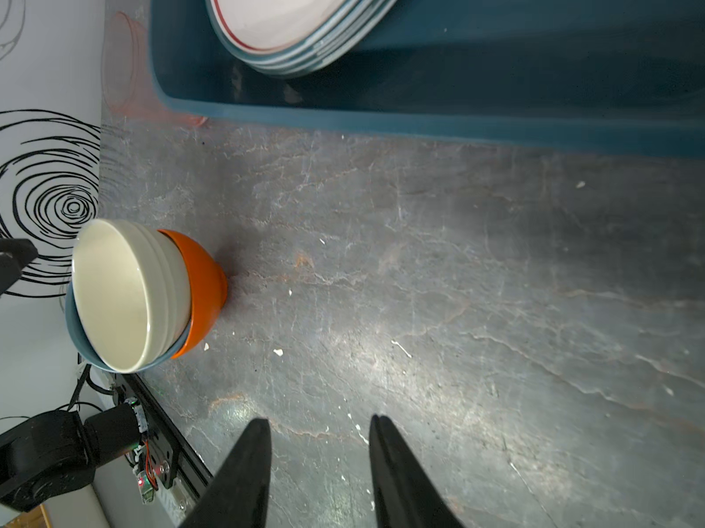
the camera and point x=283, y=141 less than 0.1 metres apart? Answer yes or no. No.
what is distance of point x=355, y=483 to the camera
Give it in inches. 8.9 inches.
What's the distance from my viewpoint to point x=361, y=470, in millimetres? 222 millimetres.
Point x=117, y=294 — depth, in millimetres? 249 millimetres.
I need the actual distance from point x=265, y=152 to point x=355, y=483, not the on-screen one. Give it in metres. 0.261 metres.
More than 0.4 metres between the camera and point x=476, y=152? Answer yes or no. No.
